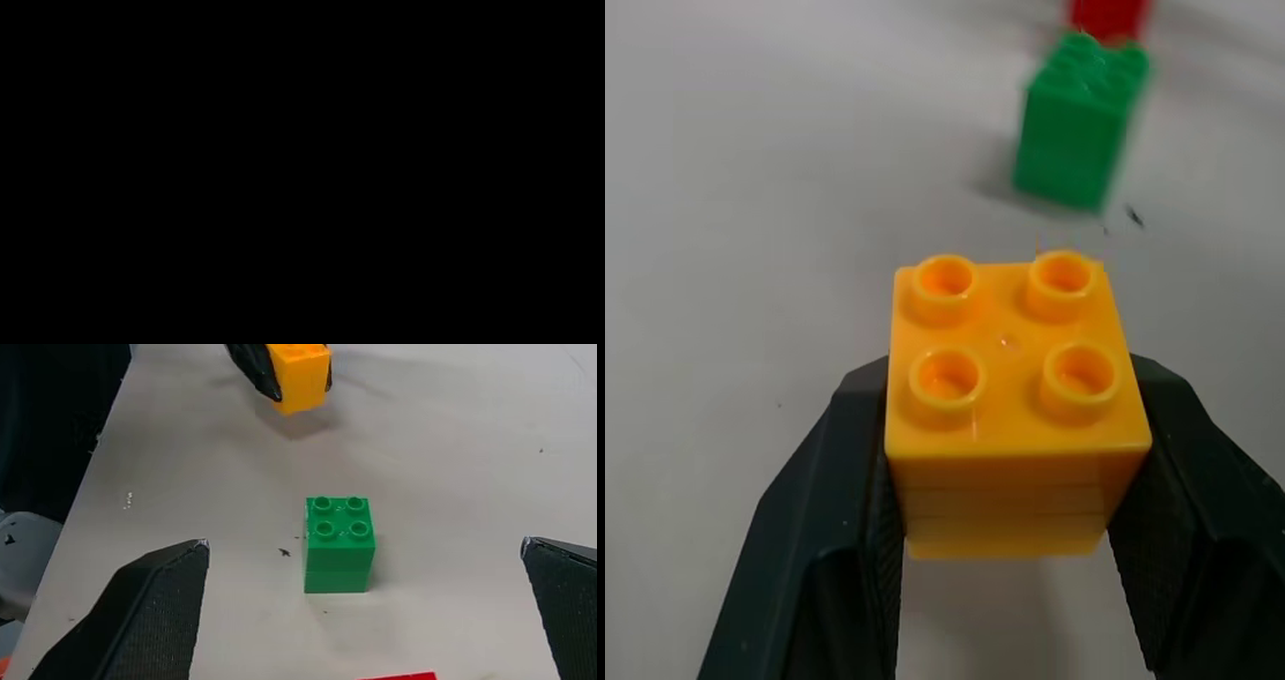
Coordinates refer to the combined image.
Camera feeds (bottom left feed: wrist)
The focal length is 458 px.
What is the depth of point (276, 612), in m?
0.20
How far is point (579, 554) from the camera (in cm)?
8.2
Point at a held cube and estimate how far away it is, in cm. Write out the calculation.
Pixel: (296, 364)
Edges: (275, 372), (330, 363)
Span in pixels = √((330 - 275)² + (372 - 363)²) = 56 px
Actual span ≈ 3.4 cm
Distance from the camera = focal length · actual span / span in pixels = 458 · 3.4 / 56 = 27.8 cm
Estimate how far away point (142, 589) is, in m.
0.07
